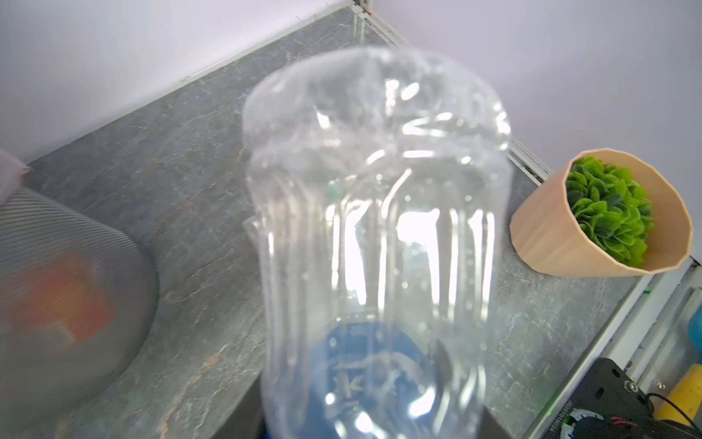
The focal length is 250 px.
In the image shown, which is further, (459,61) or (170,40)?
(459,61)

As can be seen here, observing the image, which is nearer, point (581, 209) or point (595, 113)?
point (581, 209)

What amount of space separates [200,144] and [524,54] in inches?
21.51

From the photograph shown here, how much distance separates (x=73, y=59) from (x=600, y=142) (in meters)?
0.801

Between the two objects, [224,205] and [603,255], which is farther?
[224,205]

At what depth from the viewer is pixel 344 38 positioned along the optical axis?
1.665 ft

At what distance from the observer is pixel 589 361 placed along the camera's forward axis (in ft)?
1.057

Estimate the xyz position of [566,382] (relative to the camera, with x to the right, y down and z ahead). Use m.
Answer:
(0.268, 0.198, 0.312)

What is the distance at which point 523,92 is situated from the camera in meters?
0.431

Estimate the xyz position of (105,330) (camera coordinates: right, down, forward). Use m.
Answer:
(-0.263, 0.113, 0.259)

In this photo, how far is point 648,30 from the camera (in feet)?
0.943

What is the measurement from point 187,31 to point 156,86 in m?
0.108

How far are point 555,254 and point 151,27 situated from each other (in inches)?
25.76

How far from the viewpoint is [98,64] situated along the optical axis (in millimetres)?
381

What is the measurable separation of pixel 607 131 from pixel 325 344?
488mm

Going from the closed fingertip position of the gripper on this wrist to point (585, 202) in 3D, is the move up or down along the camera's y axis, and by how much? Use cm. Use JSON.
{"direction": "up", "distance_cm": 6.4}

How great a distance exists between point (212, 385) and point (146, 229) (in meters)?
0.226

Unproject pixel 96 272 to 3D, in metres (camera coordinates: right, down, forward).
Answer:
(-0.272, 0.056, 0.259)

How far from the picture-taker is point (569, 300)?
1.138ft

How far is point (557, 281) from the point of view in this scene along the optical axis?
0.356 m

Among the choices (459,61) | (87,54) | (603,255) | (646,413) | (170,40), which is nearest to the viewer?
(603,255)

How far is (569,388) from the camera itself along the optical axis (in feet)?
1.017

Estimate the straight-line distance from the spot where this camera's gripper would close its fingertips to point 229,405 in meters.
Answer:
0.295

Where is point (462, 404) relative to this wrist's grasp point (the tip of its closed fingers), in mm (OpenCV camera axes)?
(26, -10, -37)

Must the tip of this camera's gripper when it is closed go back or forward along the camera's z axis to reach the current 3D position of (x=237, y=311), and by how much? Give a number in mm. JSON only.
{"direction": "forward", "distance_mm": 232}

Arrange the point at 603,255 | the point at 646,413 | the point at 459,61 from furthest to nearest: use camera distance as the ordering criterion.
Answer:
the point at 459,61 → the point at 646,413 → the point at 603,255

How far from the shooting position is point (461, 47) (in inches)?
18.71
